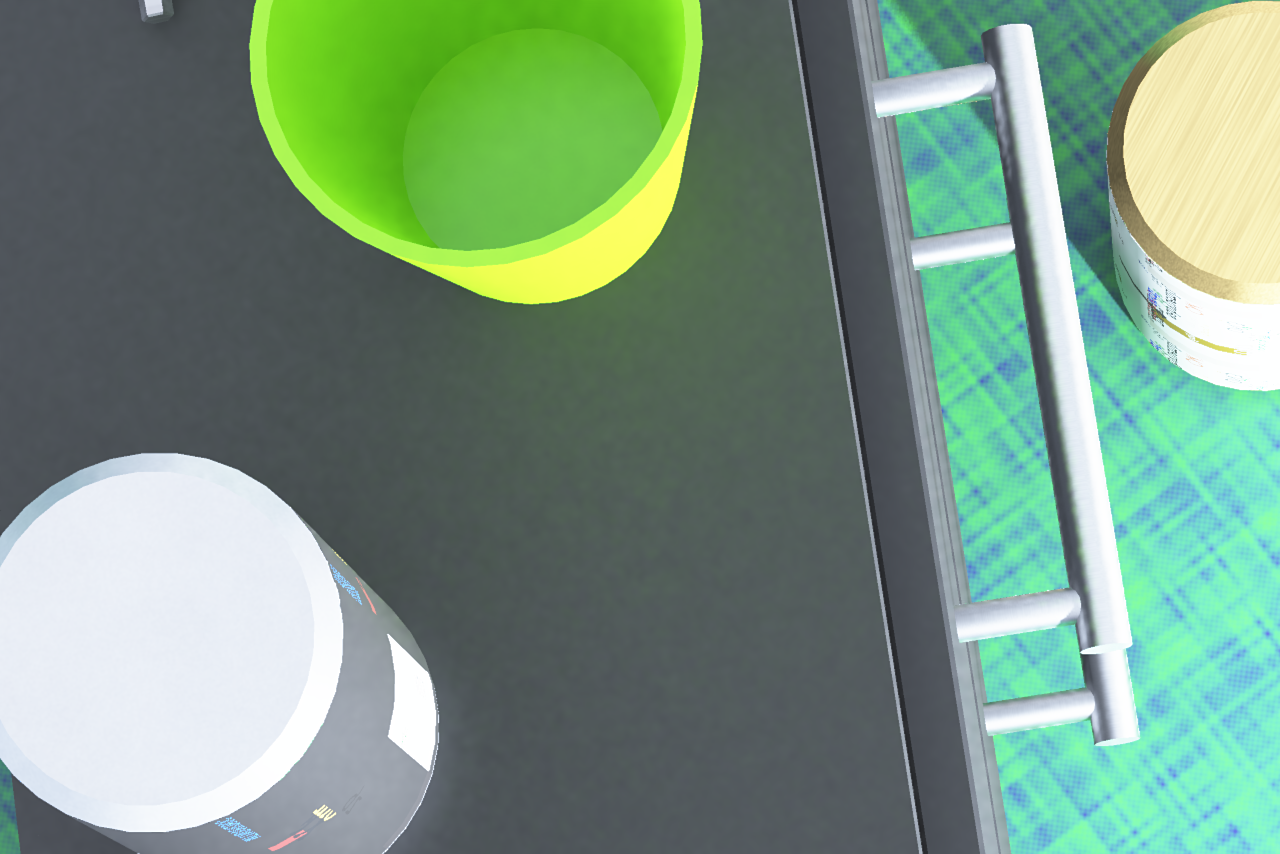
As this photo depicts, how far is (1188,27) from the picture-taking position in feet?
3.943

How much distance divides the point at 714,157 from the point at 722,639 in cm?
9.6

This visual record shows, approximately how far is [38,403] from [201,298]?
0.038 meters

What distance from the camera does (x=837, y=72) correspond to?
101.9cm

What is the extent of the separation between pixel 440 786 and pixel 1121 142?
11.75 inches

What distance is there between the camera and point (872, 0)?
1239 millimetres

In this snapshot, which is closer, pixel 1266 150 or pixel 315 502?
pixel 315 502

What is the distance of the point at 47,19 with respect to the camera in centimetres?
101.9

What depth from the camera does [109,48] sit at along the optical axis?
3.334ft

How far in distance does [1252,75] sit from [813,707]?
0.283 m

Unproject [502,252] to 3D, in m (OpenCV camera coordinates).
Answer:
(-0.025, -0.031, 0.910)

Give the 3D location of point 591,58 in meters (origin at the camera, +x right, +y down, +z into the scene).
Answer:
(-0.010, -0.073, 1.001)

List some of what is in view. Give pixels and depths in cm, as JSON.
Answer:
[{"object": "cup", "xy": [485, 129], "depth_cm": 100.0}]

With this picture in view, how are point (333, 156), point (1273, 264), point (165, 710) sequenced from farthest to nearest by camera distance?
1. point (1273, 264)
2. point (333, 156)
3. point (165, 710)

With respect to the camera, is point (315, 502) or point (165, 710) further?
point (315, 502)

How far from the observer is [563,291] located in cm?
98.0

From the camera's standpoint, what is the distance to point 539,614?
38.75 inches

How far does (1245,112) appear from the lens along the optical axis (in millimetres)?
1194
